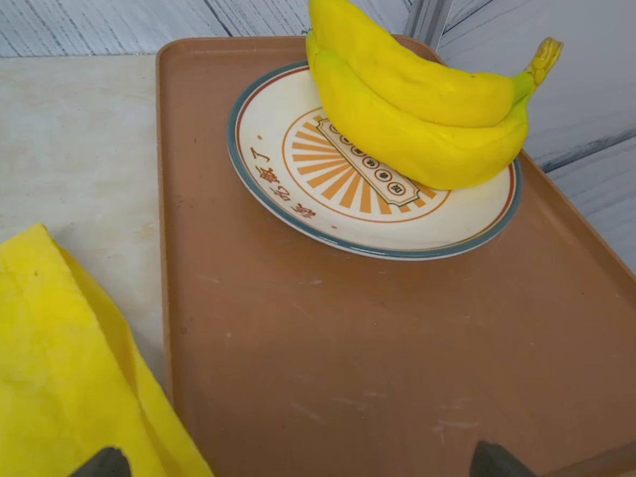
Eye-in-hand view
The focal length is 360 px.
TCP to the brown tray at pixel column 408, row 349 along tool axis: 76 mm.
sideways offset of the brown tray at pixel column 408, row 349 from fingertips: 46 mm right.
